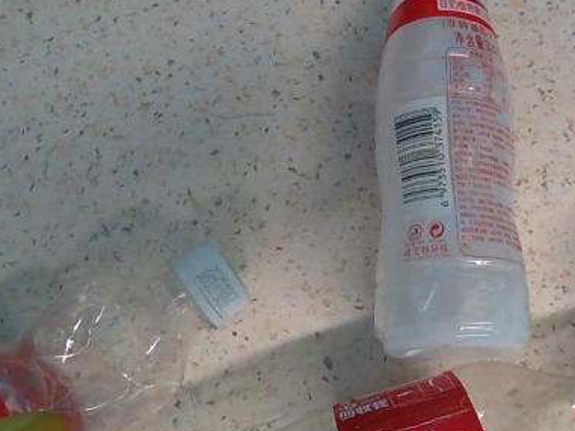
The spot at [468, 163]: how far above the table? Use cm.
5.8cm

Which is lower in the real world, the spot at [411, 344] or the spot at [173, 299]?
the spot at [173, 299]

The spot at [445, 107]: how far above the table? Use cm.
5.6cm

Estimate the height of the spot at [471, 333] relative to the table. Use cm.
6.3cm

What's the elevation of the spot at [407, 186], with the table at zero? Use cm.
5.3cm

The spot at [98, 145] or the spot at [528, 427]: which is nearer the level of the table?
the spot at [98, 145]

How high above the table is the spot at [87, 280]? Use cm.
0.0cm

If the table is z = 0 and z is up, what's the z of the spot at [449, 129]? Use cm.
5.7cm

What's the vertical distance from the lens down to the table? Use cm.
25.4cm

